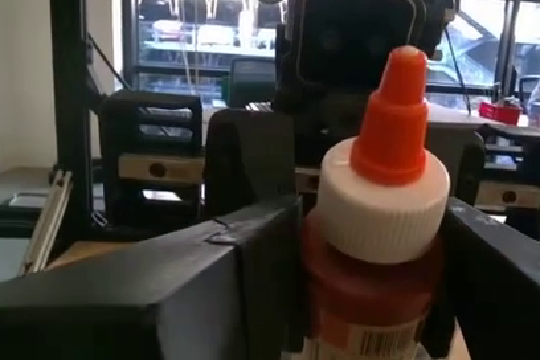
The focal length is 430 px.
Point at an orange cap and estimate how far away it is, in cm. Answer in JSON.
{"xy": [388, 147], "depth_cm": 8.4}
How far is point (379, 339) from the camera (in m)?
0.092
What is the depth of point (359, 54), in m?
0.181
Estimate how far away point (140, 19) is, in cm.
333.1
